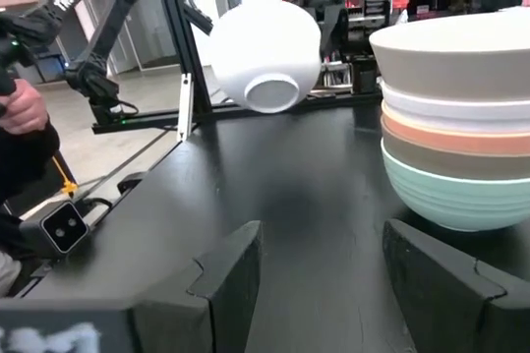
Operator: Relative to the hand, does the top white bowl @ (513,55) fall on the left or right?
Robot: right
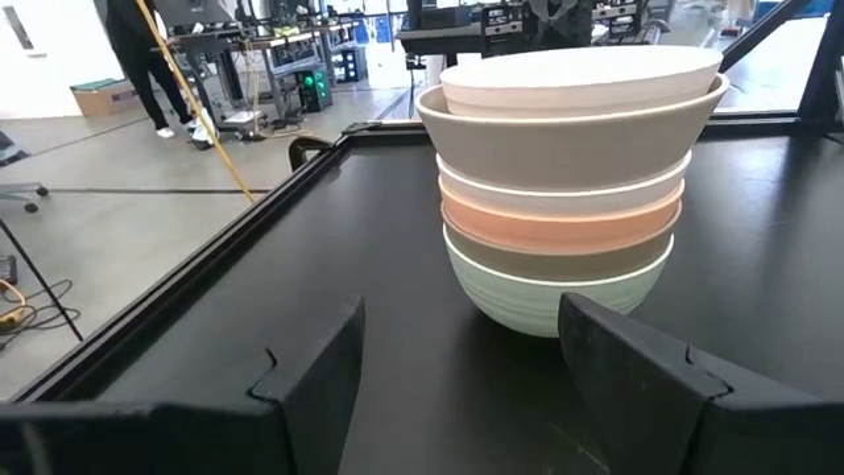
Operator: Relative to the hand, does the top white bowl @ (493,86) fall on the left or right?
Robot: right
